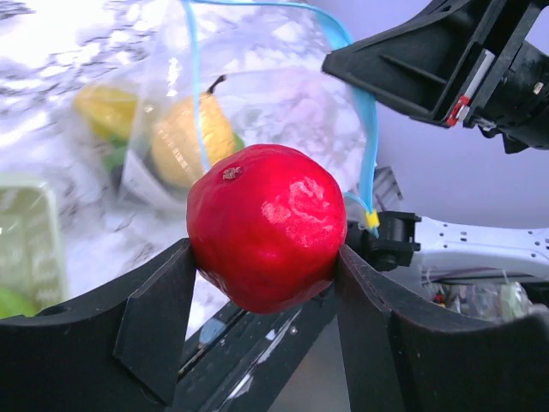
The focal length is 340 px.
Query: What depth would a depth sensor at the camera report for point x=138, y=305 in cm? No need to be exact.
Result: roughly 8 cm
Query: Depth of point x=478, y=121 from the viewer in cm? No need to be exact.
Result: roughly 25 cm
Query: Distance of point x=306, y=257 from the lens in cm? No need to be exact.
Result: roughly 12 cm
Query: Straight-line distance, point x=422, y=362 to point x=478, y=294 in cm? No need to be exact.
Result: roughly 104 cm
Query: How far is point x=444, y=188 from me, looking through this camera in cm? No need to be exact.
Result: roughly 77 cm
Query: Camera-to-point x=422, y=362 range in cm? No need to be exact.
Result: roughly 5 cm
